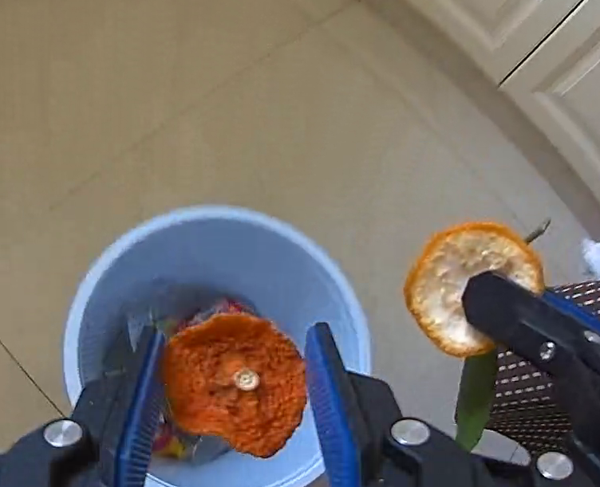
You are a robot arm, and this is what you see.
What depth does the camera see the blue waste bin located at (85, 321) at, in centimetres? 33.7
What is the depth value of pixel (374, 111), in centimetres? 85.7
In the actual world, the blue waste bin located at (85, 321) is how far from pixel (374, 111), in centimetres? 66.6
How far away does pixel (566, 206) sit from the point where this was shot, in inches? 38.4
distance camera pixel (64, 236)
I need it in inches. 23.0
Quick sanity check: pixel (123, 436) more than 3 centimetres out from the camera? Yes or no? yes
